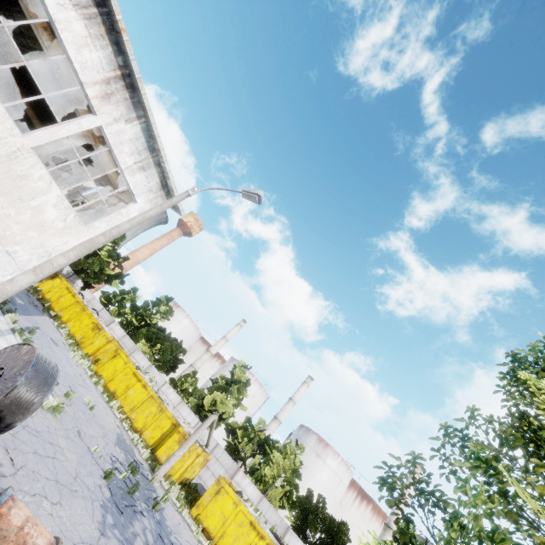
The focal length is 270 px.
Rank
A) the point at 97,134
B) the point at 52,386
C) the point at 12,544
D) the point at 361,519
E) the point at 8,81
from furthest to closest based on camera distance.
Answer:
the point at 361,519 > the point at 8,81 > the point at 97,134 > the point at 52,386 > the point at 12,544

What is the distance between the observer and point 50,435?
9.77 metres

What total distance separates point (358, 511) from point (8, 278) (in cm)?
9601

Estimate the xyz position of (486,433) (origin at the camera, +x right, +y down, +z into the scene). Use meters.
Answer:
(4.52, 3.41, 5.75)

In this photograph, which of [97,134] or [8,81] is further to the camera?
[8,81]

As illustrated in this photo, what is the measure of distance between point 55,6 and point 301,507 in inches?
1442

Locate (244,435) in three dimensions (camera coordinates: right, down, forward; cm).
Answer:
(-290, 1707, 2853)

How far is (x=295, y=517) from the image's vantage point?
2772cm

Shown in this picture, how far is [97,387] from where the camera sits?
20.8 m

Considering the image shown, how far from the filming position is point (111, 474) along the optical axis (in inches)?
432

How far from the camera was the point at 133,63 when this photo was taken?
1044cm

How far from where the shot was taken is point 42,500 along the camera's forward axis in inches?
278

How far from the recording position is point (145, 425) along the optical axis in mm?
20516

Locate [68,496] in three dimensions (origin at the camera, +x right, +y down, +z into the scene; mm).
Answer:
(-6052, 6658, 8086)

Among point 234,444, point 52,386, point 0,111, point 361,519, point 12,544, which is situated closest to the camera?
point 12,544

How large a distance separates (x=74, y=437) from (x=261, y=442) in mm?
24498

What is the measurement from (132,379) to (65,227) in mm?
15644

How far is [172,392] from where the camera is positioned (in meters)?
29.1

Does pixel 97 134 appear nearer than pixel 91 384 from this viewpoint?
Yes

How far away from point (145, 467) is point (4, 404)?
1366 cm

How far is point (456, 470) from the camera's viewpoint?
6078mm

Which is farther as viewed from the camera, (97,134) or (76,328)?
(76,328)

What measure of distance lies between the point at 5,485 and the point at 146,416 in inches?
635
